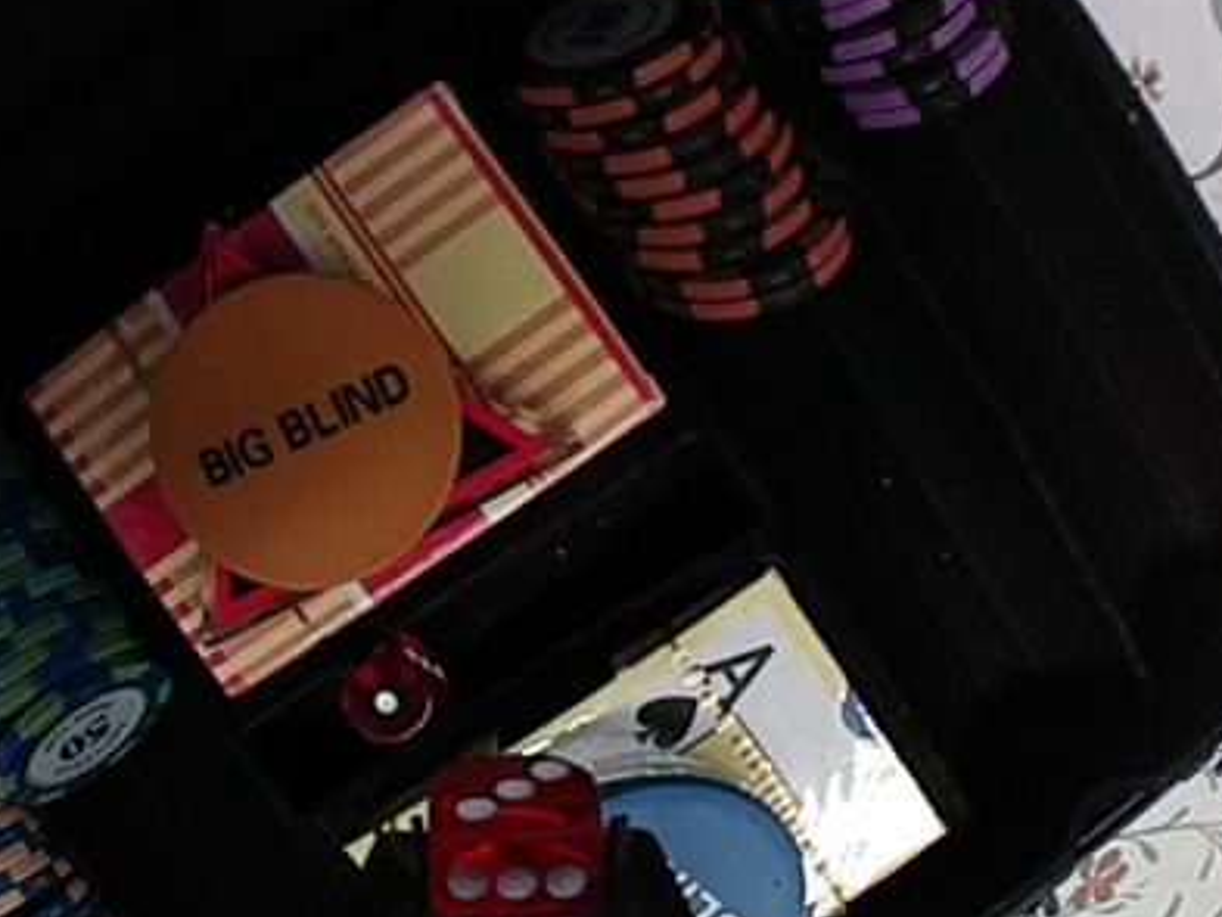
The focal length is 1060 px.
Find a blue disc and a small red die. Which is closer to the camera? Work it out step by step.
Blue disc: pixel (726, 896), depth: about 15.7 cm
Small red die: pixel (393, 685), depth: about 17.7 cm
Depths: 15.7 < 17.7
Closer to the camera: blue disc
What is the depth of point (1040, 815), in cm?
16.7
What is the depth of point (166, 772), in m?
0.19
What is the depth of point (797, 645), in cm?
17.0
